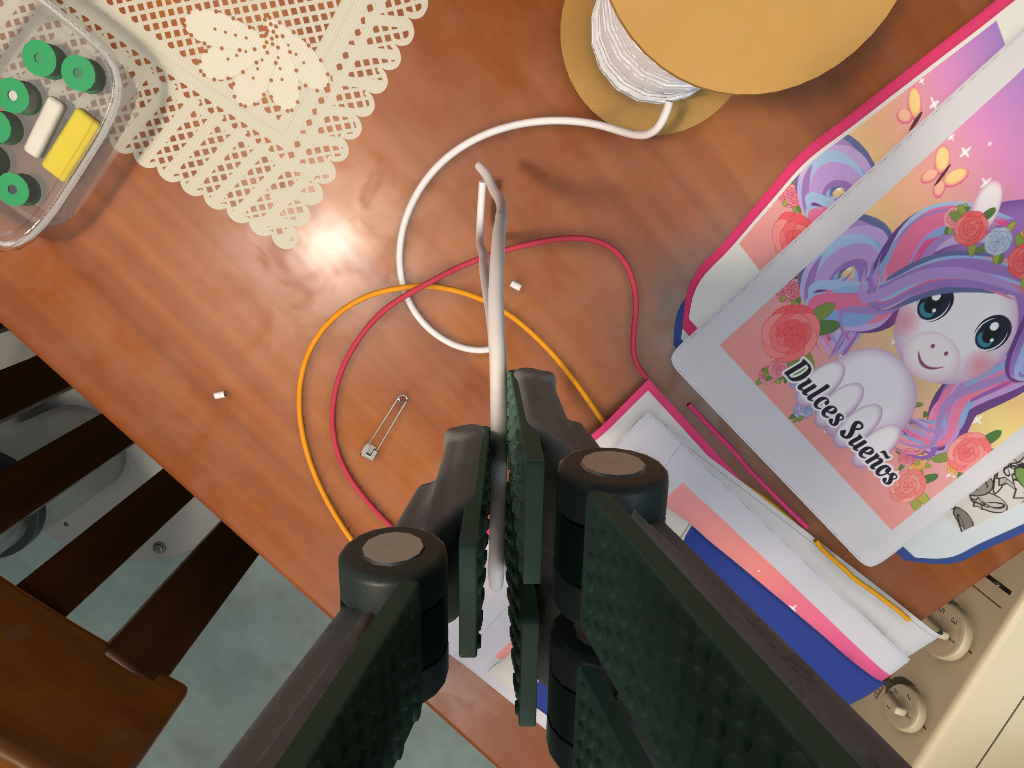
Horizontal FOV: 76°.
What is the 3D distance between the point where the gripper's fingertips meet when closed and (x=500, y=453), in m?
0.015

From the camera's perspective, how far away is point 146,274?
443 millimetres

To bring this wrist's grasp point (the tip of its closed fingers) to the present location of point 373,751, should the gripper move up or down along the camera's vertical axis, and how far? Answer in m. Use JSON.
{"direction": "down", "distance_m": 0.023}

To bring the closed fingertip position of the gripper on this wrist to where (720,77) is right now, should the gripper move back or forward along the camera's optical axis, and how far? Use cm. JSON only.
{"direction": "forward", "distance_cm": 8.6}

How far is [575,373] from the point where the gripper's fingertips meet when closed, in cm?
29.8

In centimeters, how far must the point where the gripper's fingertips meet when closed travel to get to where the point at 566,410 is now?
30.2

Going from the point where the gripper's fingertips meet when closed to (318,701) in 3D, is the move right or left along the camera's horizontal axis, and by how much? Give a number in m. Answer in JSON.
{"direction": "left", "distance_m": 0.022}

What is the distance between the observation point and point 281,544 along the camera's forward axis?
0.497m

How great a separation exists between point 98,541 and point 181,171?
0.926 ft

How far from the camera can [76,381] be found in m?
0.461

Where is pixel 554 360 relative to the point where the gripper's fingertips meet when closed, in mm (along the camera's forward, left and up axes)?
(289, -34, 47)

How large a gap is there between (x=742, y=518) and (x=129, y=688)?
0.436 meters

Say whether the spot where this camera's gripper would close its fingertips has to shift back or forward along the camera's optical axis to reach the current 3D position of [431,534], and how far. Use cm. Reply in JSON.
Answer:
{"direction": "back", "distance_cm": 4.7}

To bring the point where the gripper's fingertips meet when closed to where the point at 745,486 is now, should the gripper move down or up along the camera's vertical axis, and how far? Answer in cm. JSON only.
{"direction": "down", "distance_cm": 4.6}

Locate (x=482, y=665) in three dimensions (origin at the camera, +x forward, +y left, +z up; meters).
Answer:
(0.523, 0.024, -0.225)

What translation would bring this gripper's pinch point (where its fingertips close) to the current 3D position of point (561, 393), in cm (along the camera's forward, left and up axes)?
(29.6, -3.9, 2.4)

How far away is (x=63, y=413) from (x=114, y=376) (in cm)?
75.5

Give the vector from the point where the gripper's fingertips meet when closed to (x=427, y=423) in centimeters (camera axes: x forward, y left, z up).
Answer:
(30.0, 5.8, 0.2)

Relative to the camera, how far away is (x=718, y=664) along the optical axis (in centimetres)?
7.1

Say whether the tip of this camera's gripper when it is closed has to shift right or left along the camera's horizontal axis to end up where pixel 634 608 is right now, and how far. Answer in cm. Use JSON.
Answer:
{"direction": "right", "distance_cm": 2.1}
